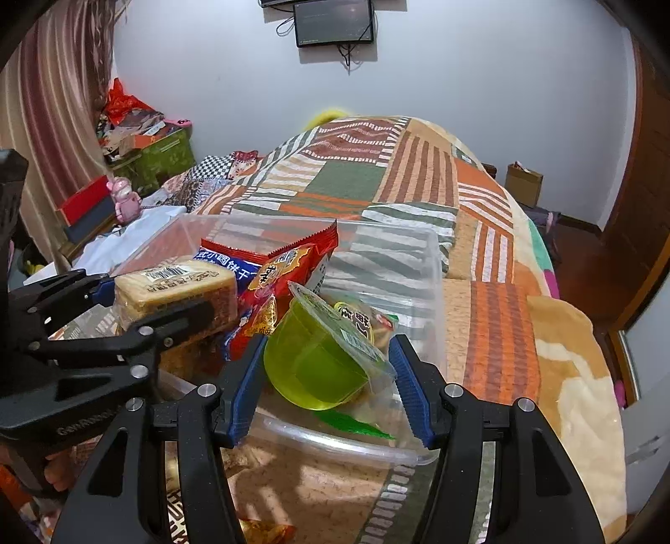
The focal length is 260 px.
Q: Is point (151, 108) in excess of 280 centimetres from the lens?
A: nope
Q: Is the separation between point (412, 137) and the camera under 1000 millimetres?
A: yep
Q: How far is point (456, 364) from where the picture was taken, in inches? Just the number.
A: 6.8
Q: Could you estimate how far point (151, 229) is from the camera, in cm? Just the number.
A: 66.4
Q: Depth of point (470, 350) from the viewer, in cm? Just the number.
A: 17.8
